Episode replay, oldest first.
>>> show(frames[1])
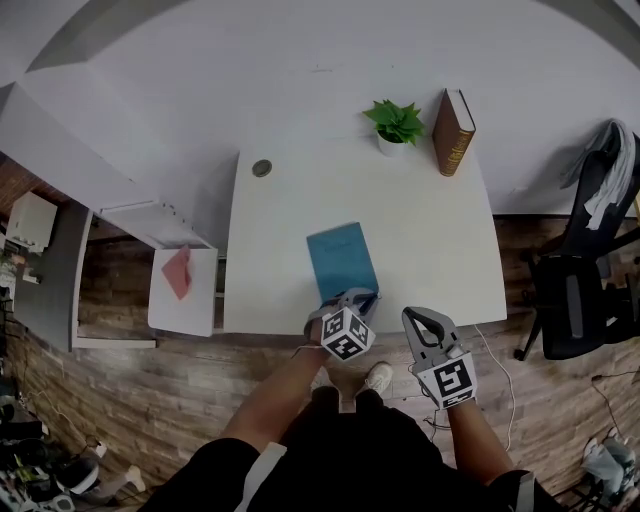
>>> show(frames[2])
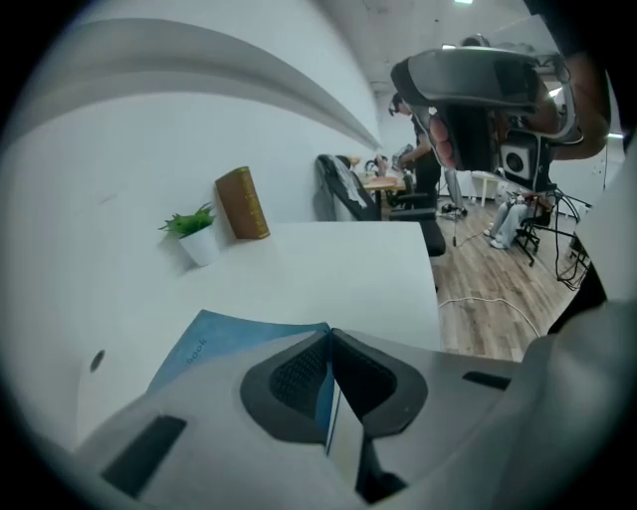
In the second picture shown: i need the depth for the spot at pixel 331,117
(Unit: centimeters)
about 110 centimetres
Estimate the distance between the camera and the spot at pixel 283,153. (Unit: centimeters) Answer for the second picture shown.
about 69 centimetres
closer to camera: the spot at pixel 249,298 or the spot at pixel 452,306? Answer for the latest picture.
the spot at pixel 249,298
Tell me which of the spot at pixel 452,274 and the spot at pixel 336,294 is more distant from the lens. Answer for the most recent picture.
the spot at pixel 452,274
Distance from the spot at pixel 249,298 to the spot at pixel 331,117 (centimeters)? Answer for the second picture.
about 162 centimetres
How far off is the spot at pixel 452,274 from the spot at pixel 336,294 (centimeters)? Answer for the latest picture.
about 149 centimetres
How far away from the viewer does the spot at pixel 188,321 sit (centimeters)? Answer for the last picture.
about 21 centimetres
